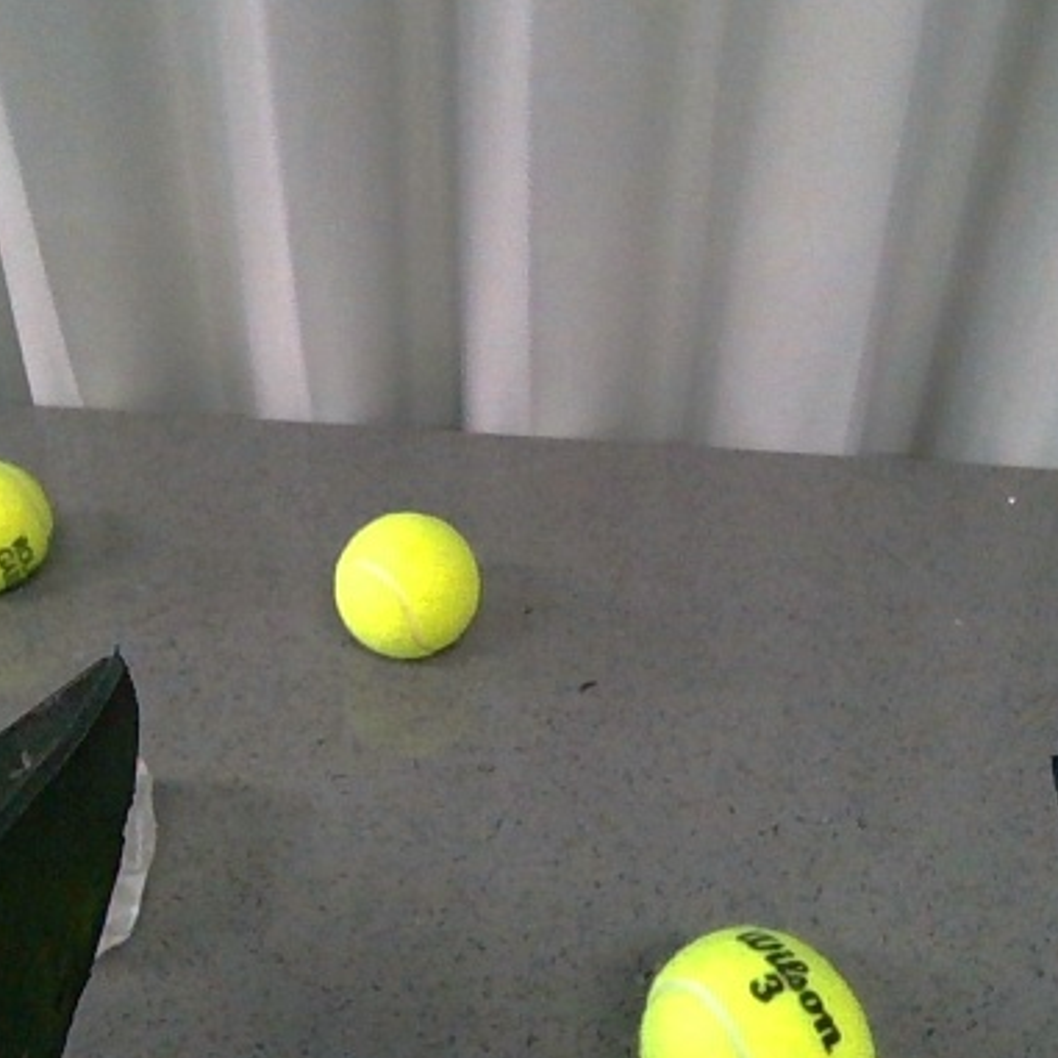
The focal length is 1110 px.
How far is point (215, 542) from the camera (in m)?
0.61
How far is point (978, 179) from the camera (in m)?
0.64
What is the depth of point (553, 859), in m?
0.43
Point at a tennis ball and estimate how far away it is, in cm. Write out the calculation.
Pixel: (751, 1020)
Edge pixels: (645, 1014), (862, 1014)
Size in pixels = 862 - 645 = 217 px
Actual size ≈ 6.2 cm
Distance = focal length · actual size / size in pixels = 1110 · 6.2 / 217 = 31.7 cm
